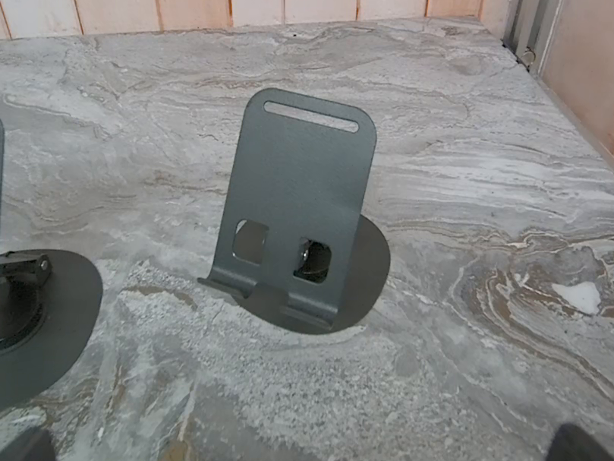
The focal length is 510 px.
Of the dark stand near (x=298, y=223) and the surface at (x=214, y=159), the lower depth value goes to the dark stand near (x=298, y=223).
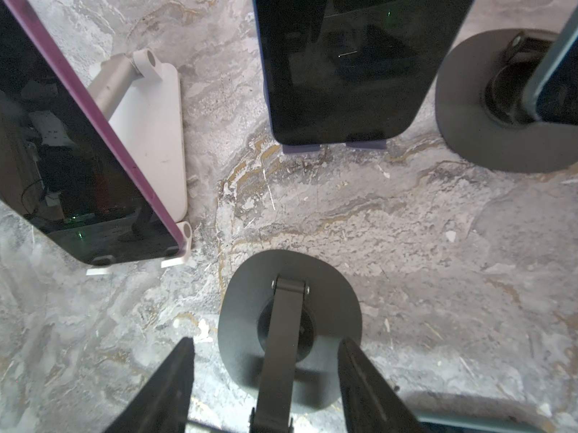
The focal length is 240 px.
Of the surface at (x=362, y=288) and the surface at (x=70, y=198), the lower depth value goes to the surface at (x=70, y=198).
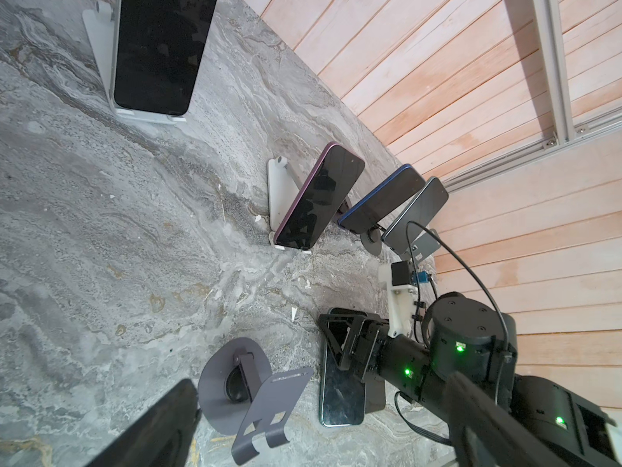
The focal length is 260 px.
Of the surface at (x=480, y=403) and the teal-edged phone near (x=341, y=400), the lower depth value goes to the surface at (x=480, y=403).
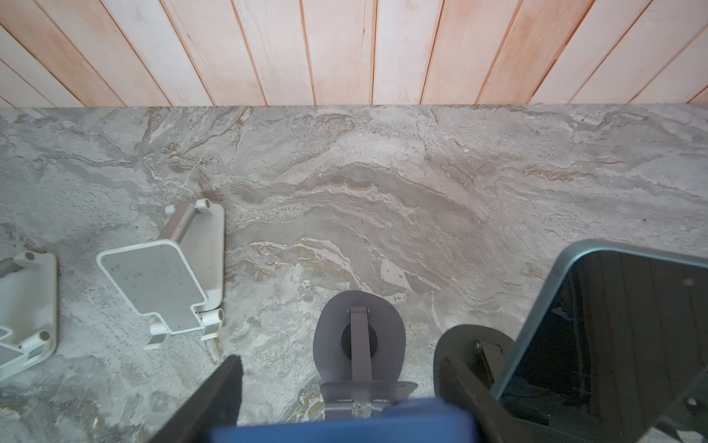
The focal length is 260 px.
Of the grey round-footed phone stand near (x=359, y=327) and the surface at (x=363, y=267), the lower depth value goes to the grey round-footed phone stand near (x=359, y=327).
